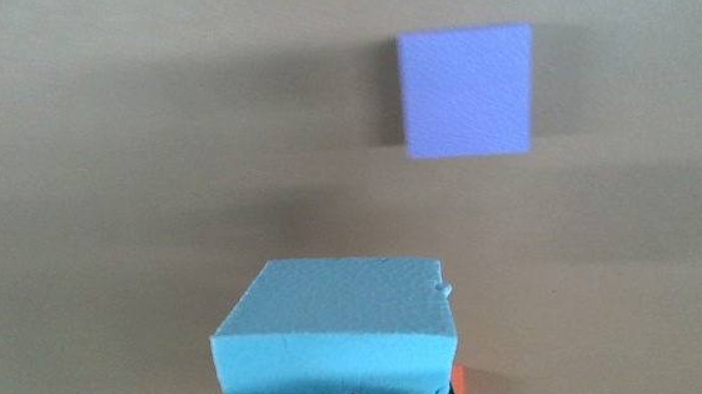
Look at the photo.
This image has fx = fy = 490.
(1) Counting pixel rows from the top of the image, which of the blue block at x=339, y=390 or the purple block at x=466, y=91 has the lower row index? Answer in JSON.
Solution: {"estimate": "the purple block"}
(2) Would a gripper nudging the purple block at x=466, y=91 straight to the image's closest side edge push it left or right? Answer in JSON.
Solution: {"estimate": "right"}
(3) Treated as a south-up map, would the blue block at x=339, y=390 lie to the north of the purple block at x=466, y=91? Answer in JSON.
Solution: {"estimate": "yes"}
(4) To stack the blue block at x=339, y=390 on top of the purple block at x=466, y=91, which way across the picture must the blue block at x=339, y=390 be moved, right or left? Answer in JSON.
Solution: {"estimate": "right"}
